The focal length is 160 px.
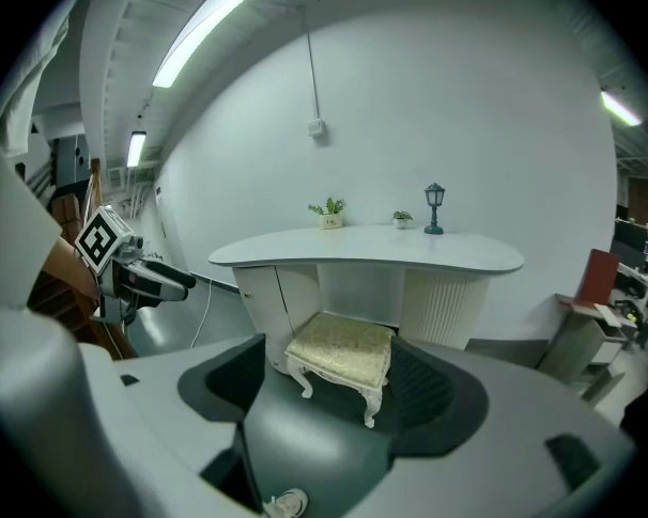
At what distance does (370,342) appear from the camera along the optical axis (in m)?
0.542

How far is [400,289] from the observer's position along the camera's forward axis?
0.903 m

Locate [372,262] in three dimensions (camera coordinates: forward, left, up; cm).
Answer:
(39.6, -12.2, -0.8)

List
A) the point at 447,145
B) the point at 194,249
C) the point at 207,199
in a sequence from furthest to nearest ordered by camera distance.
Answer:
the point at 194,249 → the point at 207,199 → the point at 447,145

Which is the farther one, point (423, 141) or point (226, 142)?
point (226, 142)

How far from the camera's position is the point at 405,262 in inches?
14.04

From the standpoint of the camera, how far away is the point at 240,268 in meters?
0.607

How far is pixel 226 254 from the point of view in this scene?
625 mm

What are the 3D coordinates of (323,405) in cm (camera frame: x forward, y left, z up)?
(67.3, 0.3, -76.6)

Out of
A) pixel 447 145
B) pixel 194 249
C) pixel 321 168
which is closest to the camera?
pixel 447 145

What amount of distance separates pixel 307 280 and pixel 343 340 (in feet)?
0.986

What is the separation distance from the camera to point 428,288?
16.70 inches

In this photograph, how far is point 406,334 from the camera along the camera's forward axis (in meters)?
0.550

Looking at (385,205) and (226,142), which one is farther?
(226,142)

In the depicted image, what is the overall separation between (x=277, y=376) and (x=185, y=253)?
3.103m

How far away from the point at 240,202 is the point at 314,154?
0.848 metres

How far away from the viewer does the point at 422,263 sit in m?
0.337

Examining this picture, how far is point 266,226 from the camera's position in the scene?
1.263 meters

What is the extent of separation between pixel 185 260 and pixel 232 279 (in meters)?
1.915

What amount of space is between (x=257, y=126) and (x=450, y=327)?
1.643 m

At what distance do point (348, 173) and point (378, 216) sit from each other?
0.968 feet

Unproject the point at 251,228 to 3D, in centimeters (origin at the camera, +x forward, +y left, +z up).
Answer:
(136.0, 64.6, 27.8)

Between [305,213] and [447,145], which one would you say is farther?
[305,213]
